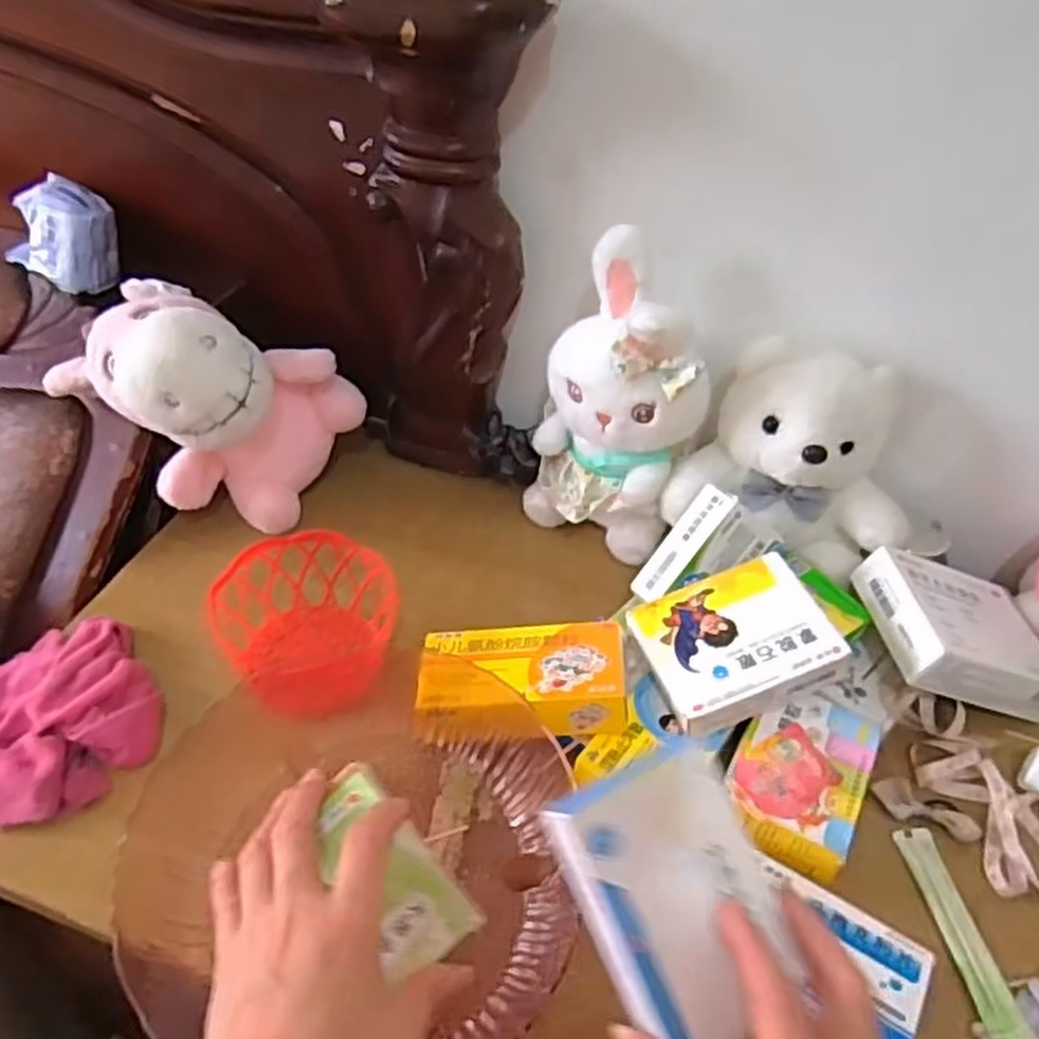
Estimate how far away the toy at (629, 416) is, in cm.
67.8
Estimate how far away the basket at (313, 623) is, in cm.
61.8
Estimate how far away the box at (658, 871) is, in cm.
36.2
